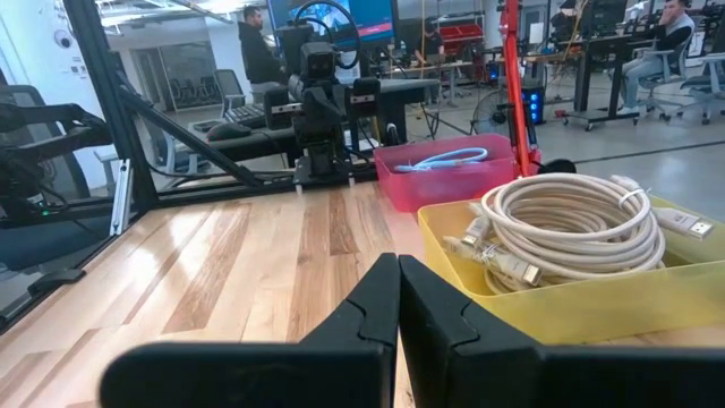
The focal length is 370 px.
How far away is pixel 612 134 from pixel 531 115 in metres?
0.89

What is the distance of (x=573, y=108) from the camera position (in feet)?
15.30

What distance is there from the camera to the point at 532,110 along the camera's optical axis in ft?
14.90

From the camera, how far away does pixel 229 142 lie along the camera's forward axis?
0.96m

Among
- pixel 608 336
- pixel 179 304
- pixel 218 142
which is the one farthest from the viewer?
pixel 218 142

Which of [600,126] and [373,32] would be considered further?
[600,126]

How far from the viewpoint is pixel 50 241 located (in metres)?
1.38

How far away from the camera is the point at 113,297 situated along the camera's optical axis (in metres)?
0.45

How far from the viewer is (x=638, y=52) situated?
14.012 feet

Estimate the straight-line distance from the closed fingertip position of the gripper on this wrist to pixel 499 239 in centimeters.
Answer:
27.1

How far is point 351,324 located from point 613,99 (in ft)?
17.33

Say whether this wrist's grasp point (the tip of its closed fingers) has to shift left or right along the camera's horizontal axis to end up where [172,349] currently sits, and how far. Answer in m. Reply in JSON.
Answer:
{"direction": "left", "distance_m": 0.029}

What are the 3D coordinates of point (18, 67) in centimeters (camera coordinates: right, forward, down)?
(-282.2, 298.0, -113.3)

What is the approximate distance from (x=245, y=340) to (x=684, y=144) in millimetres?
4302

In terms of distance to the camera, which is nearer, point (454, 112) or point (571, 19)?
point (571, 19)

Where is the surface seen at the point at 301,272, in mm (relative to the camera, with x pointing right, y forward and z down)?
(-78, 457, 82)

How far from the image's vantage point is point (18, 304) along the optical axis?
45.0 cm

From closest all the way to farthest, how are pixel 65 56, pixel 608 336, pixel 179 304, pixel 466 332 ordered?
pixel 466 332 < pixel 608 336 < pixel 179 304 < pixel 65 56

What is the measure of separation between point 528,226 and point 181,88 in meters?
5.30

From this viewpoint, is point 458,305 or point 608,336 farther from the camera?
point 608,336

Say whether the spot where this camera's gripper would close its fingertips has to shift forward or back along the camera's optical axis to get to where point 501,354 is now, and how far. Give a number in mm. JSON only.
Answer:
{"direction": "back", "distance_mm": 64}

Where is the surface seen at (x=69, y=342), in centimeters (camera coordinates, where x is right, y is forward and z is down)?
(-30.4, 37.5, 14.0)

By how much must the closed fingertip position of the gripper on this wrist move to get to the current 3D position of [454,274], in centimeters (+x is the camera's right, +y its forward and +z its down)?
(6.9, 21.6, 4.2)

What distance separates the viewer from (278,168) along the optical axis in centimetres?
96.7

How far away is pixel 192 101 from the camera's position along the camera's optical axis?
480.4 centimetres

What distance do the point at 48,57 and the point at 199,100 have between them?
1708mm

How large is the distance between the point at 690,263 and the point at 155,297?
1.893 feet
